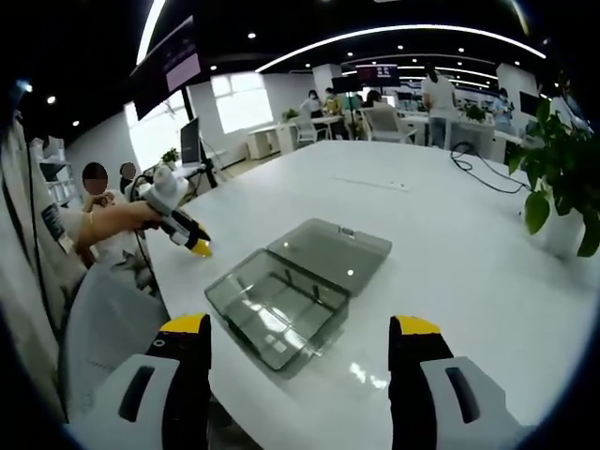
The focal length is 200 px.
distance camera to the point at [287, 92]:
499.4 cm
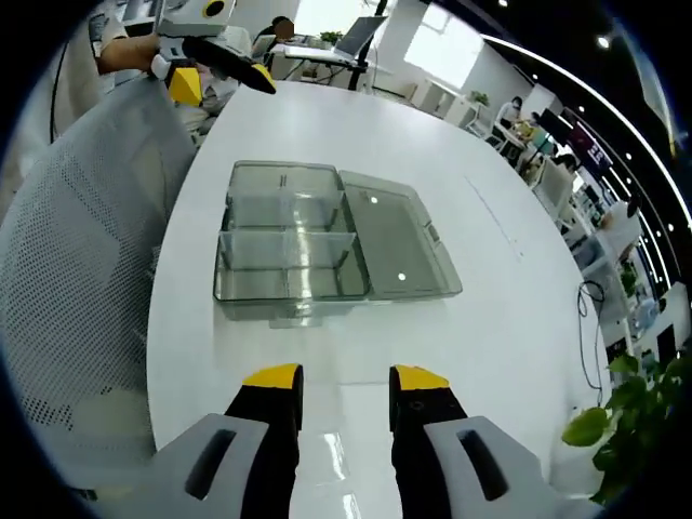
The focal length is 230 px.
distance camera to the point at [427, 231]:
26.1 cm
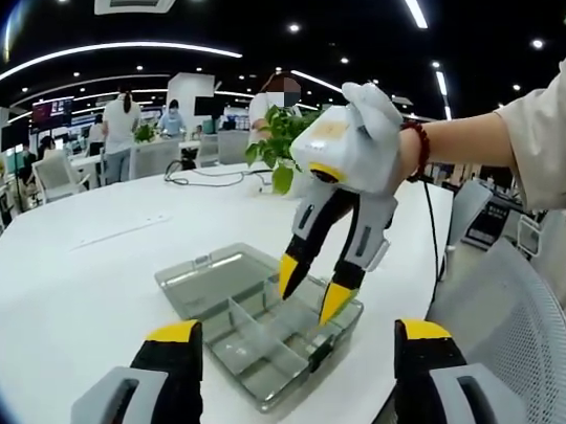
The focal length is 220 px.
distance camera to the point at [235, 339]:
21.7 cm
